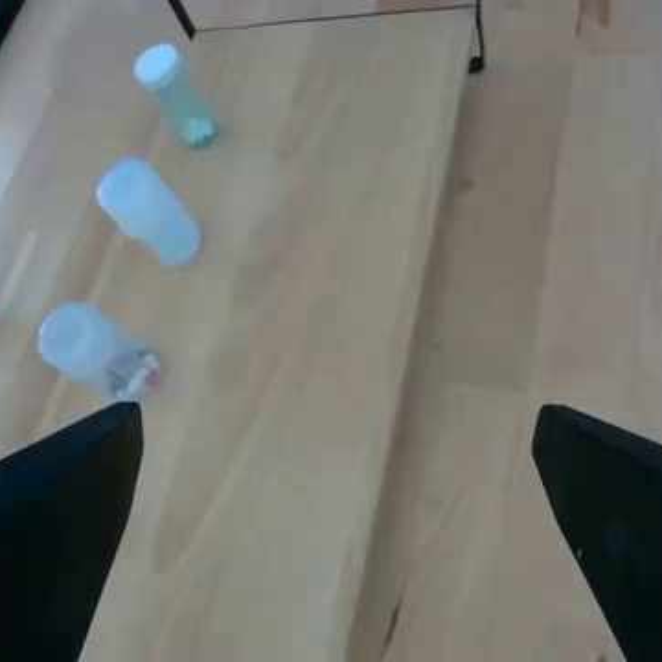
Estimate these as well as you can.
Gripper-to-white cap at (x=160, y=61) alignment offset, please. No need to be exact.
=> left: 8 cm and up: 9 cm
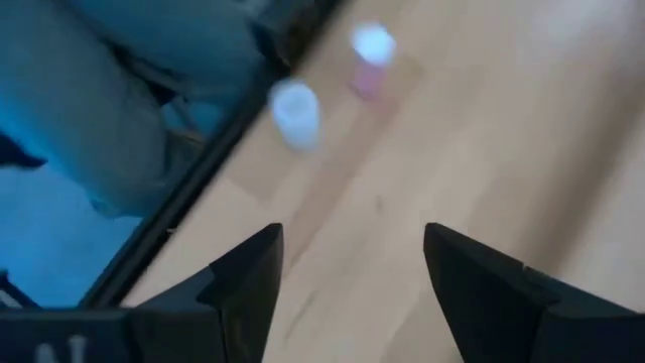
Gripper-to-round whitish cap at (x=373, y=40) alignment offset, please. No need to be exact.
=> right: 2 cm and up: 7 cm
